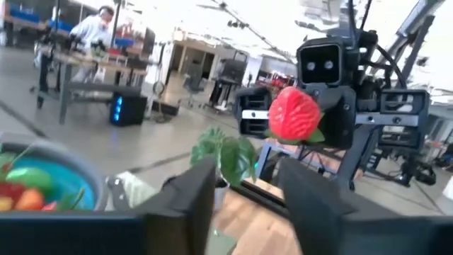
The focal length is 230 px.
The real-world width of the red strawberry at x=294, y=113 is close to 32 millimetres.
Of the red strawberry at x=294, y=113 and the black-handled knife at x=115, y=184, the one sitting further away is the black-handled knife.
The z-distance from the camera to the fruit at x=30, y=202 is 208 millimetres.
